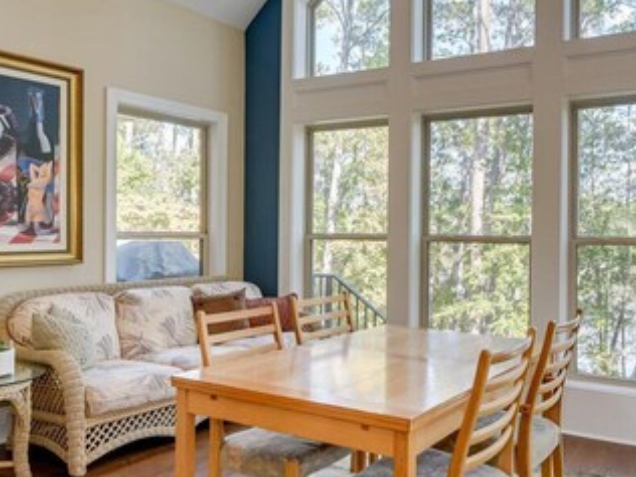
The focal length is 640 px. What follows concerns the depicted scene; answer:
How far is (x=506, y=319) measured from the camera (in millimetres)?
4349

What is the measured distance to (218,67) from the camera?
547 cm

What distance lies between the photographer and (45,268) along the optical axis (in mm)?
4389

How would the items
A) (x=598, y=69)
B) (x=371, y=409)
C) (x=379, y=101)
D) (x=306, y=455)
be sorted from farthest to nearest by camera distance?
(x=379, y=101) → (x=598, y=69) → (x=306, y=455) → (x=371, y=409)

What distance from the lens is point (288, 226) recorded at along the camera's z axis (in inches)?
209

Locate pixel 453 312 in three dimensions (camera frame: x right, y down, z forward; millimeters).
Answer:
(994, 540, 4587)

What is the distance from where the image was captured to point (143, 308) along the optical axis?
4.51m

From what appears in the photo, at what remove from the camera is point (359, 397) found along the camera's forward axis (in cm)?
198

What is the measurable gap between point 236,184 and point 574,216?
2839mm

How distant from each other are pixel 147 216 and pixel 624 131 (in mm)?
3448

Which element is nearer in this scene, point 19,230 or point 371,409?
point 371,409

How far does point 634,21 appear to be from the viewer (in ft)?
12.4

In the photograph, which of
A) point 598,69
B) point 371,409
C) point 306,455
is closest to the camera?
point 371,409

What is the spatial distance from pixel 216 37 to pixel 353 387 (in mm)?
4089

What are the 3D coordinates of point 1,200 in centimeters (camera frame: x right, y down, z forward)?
(-185, -23, 412)

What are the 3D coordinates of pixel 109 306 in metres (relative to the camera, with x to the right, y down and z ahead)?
(-1.32, 0.44, 4.41)

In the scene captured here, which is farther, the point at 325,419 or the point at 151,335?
the point at 151,335

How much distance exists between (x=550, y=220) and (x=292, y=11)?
2.77m

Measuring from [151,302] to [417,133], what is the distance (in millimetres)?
2193

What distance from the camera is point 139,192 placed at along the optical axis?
4987mm

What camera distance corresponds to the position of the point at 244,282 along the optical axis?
5.53 m

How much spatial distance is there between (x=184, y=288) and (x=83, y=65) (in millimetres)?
1655
